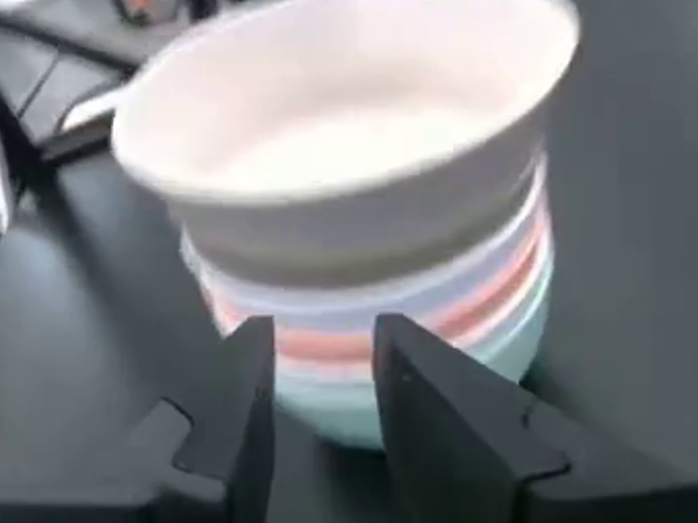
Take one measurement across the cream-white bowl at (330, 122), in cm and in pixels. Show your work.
Real size: about 13.8 cm
Edge pixels: (114, 148), (545, 118)
Apparent size = sqrt((545 - 114)^2 + (148 - 118)^2) = 432 px
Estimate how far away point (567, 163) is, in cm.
42.4
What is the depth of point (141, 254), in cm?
54.3
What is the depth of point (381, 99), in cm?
31.1
